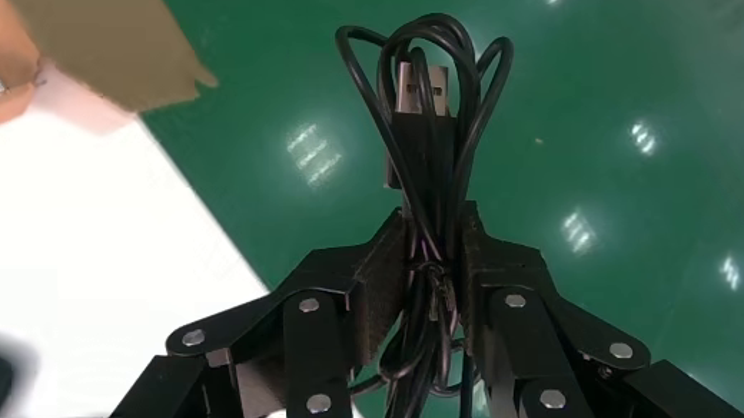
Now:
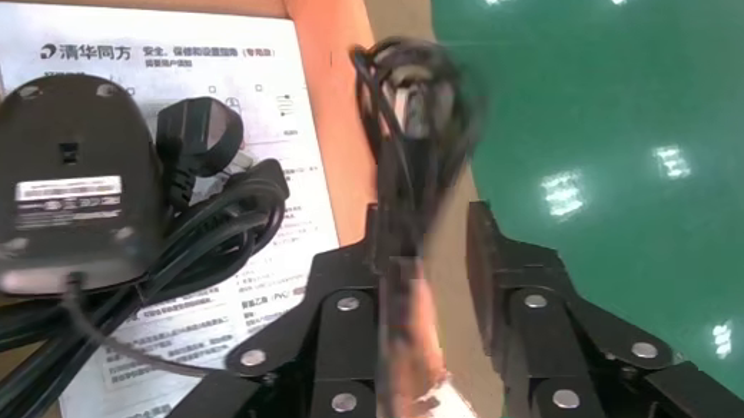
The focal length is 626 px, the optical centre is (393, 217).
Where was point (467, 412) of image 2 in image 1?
[130, 115]
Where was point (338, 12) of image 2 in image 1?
out of view
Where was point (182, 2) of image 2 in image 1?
out of view
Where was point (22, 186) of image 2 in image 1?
out of view
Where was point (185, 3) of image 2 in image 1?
out of view
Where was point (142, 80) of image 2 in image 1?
out of view
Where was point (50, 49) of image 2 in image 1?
out of view
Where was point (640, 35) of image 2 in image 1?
out of view
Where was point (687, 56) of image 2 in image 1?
out of view
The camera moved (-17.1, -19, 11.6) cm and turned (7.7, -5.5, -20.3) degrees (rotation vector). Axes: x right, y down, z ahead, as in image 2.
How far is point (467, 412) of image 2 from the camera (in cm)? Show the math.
In image 1: (130, 115)
Lens distortion: small
With the camera's turn undone = (130, 115) rotated by (-7.7, 5.5, 20.3) degrees = (236, 130)
Parallax in y = 130 - 412 = -282 px
Pixels from centre = 130 - 217 = -87 px
Depth = (focal length * move down - pixels from centre * move ahead) / parallax = (626 * (-19) - (-87) * 11.6) / (-282) = (-11894 - (-1009.2)) / (-282) = -10884.8 / (-282) = 38.6 cm
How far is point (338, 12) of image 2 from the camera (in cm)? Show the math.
In image 1: out of view, so can't triangulate
Depth: about 32.5 cm
